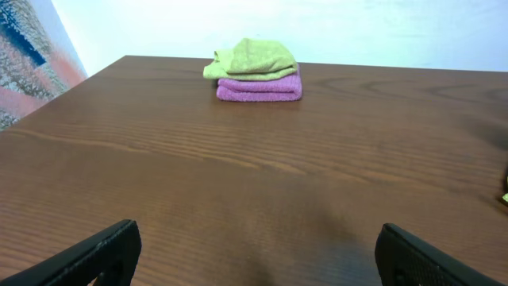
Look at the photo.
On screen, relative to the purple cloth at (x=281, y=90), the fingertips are lower.
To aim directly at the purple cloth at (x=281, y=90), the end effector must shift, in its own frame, down.
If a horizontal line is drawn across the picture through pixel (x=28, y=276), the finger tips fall above it.
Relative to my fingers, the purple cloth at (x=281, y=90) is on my right.
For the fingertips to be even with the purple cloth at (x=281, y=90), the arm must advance 0.366 meters.
